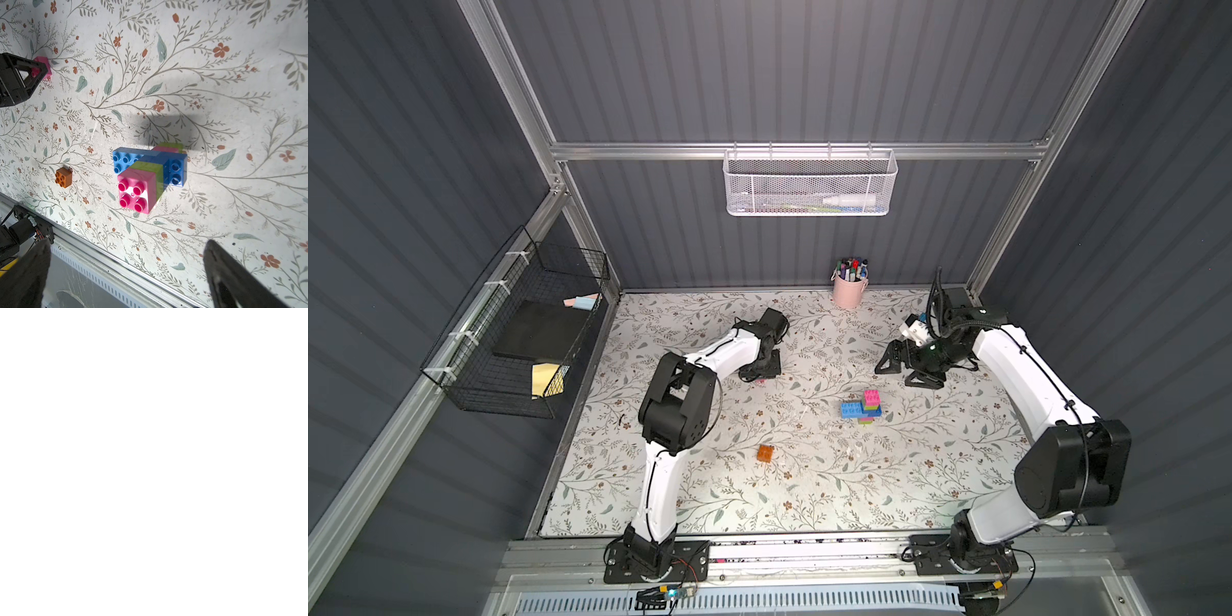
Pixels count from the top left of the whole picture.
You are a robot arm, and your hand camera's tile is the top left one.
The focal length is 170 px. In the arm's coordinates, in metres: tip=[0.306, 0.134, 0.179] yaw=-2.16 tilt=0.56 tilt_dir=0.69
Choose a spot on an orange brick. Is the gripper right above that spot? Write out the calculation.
Orange brick: at (63, 177)
Spot straight below the gripper: (185, 171)
Offset right in the image ≈ -0.265 m
Offset up in the image ≈ -0.092 m
Image right, in the arm's axes = (cos(yaw), sin(yaw)) = (cos(-2.16), sin(-2.16)) = (-0.556, -0.831)
Image up, in the arm's axes = (-sin(yaw), cos(yaw)) = (0.831, -0.556)
Move = offset right × image right + offset up × image up = -0.265 × (-0.556, -0.831) + (-0.092) × (0.831, -0.556) = (0.071, 0.271) m
Goal = tip + move = (0.306, 0.134) + (0.071, 0.271) = (0.377, 0.405) m
Distance to move = √(0.071² + 0.271²) = 0.280 m
Lined up (within 0.02 m)? 0.280 ≥ 0.02, so no
